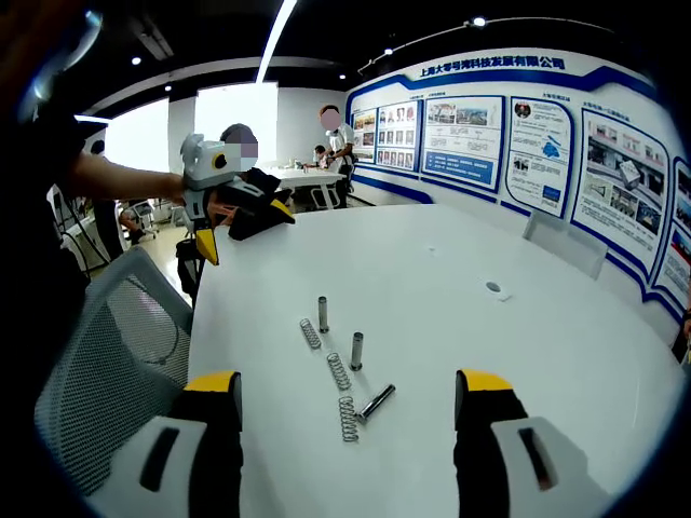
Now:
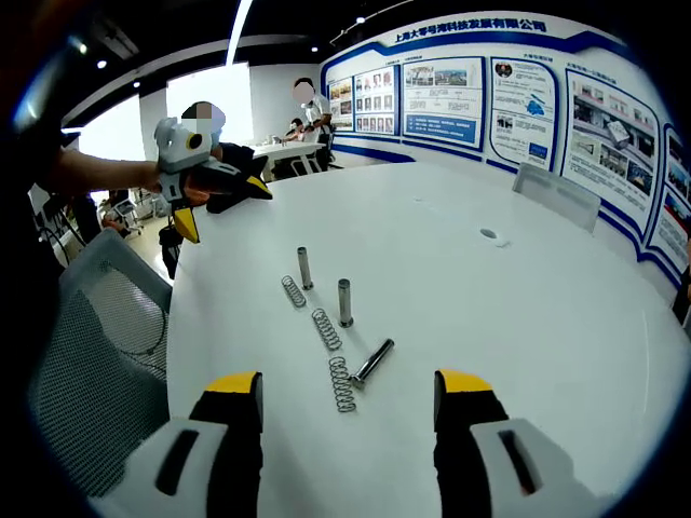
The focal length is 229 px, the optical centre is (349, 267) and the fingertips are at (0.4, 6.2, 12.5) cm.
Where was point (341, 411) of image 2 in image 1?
[346, 441]
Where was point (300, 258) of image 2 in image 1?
[320, 306]
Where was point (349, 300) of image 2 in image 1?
[360, 350]
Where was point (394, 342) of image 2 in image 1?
[396, 387]
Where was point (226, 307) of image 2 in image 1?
[246, 338]
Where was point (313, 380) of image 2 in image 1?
[324, 414]
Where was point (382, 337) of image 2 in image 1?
[386, 382]
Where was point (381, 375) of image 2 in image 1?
[383, 414]
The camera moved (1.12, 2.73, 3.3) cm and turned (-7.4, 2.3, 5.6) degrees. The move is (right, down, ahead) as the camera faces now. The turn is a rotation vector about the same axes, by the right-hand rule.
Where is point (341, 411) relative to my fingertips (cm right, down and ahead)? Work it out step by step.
Same point in image 1: (346, 441)
Lens distortion: too large to triangulate
Depth ≈ 16.6 cm
Right of the camera ≈ -0.6 cm
Down from the camera ≈ 12.3 cm
Offset = (right, down, depth) - fingertips = (-0.6, 12.3, 16.6) - (0.4, 6.2, 12.5) = (-1.0, 6.1, 4.1) cm
If I closed now, would that point be between the fingertips? no
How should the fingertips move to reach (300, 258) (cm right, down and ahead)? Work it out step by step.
Same point in image 1: (320, 306)
Lens distortion: too large to triangulate
Depth ≈ 27.0 cm
Right of the camera = (x - centre x) · depth / focal length = (300 - 349) · 27.0 / 229 = -5.8 cm
Down from the camera = (y - centre y) · depth / focal length = (258 - 267) · 27.0 / 229 = -1.1 cm
Offset = (right, down, depth) - fingertips = (-5.8, -1.1, 27.0) - (0.4, 6.2, 12.5) = (-6.2, -7.3, 14.5) cm
If I closed now, would that point be between the fingertips? no
